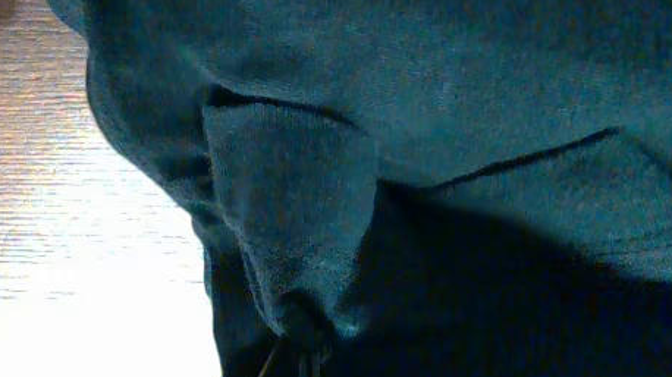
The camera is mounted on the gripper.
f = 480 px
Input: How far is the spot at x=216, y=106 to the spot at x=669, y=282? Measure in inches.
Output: approx 4.9 inches
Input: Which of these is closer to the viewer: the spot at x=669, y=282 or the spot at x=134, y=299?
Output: The spot at x=669, y=282, it seems.
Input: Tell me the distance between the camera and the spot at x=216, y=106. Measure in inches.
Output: 4.2 inches or so.
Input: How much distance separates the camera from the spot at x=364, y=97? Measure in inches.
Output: It's 4.0 inches away.
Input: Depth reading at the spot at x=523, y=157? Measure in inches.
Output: I'd say 4.4 inches.
